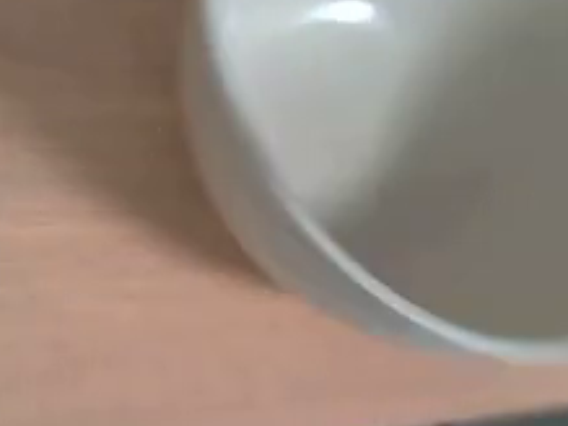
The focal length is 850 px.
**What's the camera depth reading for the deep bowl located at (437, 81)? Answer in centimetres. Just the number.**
25.3

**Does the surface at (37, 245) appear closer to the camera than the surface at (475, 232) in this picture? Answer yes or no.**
yes

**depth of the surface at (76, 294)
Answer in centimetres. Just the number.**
20.5

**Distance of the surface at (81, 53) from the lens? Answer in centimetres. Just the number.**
22.2

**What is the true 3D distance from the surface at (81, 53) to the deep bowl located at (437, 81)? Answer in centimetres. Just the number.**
10.2

